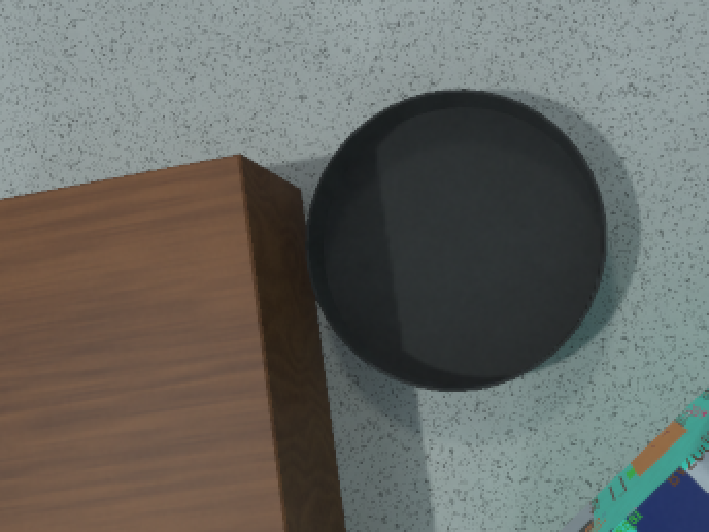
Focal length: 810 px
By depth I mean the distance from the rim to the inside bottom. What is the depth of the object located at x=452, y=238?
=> 1.6 centimetres
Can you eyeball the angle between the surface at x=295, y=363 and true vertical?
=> 0 degrees
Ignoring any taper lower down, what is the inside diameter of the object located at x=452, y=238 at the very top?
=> 9.6 centimetres
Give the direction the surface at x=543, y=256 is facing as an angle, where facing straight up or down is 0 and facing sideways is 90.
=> 0 degrees
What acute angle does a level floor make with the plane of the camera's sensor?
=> 16 degrees
